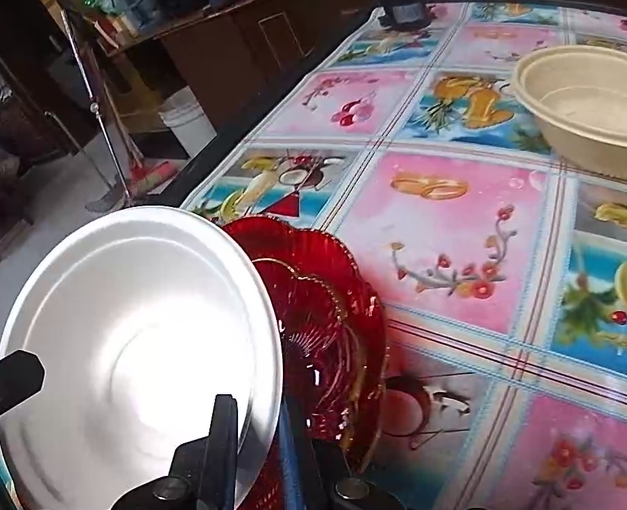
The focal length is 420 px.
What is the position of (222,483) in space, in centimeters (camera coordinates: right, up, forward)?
(-1.8, -4.7, 7.5)

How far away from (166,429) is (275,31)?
150.3cm

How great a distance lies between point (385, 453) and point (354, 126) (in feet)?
0.903

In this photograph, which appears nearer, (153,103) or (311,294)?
(311,294)

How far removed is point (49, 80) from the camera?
2879 millimetres

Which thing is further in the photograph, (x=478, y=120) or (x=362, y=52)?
(x=362, y=52)

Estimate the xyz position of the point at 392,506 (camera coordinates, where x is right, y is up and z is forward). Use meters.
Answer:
(0.017, -0.049, 0.071)

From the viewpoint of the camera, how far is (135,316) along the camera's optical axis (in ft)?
0.568

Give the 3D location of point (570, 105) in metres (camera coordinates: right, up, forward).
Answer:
(0.216, 0.126, 0.283)

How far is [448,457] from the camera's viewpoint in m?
0.156

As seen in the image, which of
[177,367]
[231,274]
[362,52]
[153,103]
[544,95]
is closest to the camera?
[231,274]

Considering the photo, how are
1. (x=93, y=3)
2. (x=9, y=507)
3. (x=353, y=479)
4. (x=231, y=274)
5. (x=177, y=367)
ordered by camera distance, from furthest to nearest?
(x=93, y=3) > (x=9, y=507) > (x=177, y=367) > (x=231, y=274) > (x=353, y=479)

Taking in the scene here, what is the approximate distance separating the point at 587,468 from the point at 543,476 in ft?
0.071

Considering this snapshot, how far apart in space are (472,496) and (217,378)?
0.116 metres

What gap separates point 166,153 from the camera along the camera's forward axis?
7.302ft

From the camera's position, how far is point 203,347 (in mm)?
162

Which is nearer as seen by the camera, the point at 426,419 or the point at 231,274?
the point at 231,274

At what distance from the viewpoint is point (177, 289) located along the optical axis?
16.8 cm

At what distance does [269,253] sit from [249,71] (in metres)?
1.445

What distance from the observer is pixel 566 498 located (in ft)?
0.411

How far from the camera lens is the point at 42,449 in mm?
135

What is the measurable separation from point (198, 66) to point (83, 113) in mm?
2305

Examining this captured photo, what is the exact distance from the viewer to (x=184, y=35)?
143.2 cm
